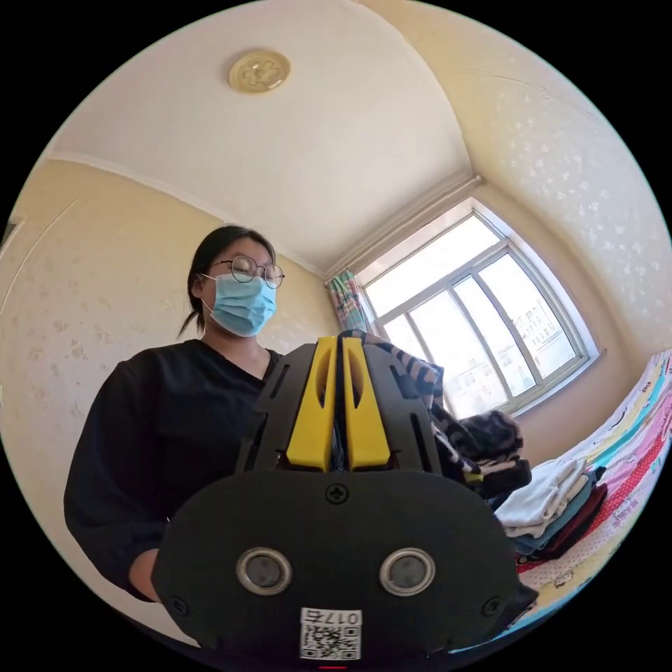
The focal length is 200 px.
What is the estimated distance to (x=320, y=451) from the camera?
0.199ft

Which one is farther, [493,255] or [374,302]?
[374,302]

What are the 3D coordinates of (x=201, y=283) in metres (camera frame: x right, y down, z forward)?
(-0.254, -0.113, 0.318)

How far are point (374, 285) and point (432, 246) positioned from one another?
29.01 inches

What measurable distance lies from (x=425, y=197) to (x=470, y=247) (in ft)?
2.081

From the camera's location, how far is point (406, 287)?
1.807 m

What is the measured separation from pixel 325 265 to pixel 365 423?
2.192 metres

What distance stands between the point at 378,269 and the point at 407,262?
317mm

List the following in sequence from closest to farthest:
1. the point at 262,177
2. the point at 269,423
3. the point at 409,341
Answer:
1. the point at 269,423
2. the point at 262,177
3. the point at 409,341

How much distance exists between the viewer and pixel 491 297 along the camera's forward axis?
1.262 m

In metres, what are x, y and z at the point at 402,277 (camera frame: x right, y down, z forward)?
(0.694, -0.651, 1.853)

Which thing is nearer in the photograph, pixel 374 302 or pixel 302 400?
pixel 302 400

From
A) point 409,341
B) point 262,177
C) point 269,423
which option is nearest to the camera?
point 269,423

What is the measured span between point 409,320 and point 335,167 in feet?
4.717

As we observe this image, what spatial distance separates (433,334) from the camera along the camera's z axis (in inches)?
61.23

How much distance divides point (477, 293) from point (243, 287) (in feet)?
5.715

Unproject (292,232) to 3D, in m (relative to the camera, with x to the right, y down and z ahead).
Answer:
(-0.377, -1.003, 1.610)

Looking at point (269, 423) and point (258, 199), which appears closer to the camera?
point (269, 423)

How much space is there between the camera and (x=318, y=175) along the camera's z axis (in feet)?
3.911

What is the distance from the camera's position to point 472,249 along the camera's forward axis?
1414mm

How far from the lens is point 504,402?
1.075 metres

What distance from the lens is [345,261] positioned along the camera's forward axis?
1979mm

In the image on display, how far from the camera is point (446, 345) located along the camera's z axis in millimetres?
1463
